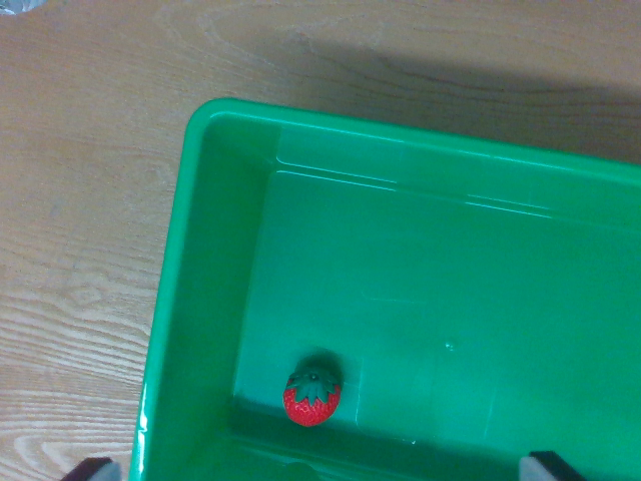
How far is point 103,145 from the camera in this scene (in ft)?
0.95

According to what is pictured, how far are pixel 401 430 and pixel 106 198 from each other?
0.586 ft

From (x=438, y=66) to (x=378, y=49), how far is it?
0.03 meters

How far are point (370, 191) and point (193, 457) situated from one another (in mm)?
139

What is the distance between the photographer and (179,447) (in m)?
0.24

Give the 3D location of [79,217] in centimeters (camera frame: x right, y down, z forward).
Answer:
(-11.7, -1.3, 29.4)

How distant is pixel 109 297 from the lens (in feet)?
0.98

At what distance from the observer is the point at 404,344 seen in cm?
29.0

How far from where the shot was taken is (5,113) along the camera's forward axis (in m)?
0.29

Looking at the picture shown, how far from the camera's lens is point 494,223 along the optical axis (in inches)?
11.03

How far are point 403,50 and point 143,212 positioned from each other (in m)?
0.14

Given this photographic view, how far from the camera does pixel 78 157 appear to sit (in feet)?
0.95

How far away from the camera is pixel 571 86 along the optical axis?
0.27 meters

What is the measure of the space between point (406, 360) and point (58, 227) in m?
0.18

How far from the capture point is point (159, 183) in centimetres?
29.1

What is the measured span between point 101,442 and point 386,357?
0.15 metres

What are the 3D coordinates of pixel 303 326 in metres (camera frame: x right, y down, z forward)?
(-0.010, 0.039, 0.294)

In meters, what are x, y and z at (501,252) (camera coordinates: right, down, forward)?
(0.081, 0.003, 0.281)
